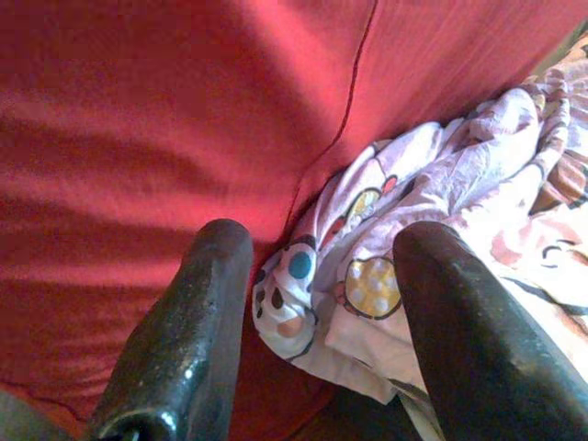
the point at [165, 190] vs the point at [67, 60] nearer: the point at [67, 60]
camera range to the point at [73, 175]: 15 centimeters
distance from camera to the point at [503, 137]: 49 centimeters
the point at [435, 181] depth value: 45 centimeters
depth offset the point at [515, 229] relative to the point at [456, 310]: 36 centimeters
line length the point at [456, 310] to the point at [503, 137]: 50 centimeters
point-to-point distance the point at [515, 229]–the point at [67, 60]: 46 centimeters
